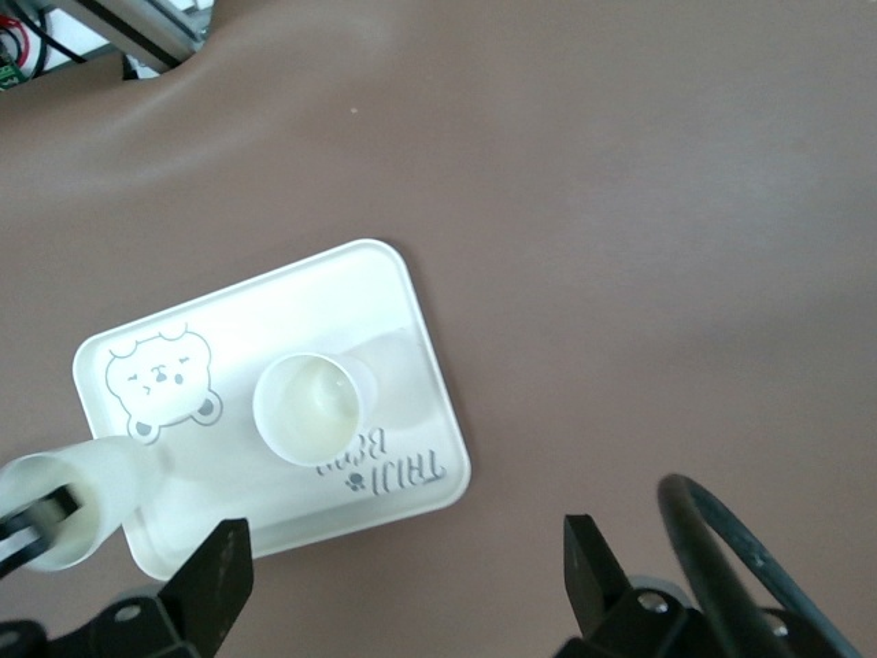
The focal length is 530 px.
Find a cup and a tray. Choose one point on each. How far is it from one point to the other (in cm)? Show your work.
Cup: pixel (311, 398), depth: about 43.7 cm
Tray: pixel (169, 377), depth: about 45.3 cm
Offset in the image plane: about 12.8 cm
Depth offset = 45.3 - 43.7 = 1.6 cm
Total distance = sqrt(offset in the image plane^2 + depth offset^2) = sqrt(12.8^2 + 1.6^2) = 12.9 cm
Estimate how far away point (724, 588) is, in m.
0.095
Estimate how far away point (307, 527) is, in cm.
44.3
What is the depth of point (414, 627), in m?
0.435
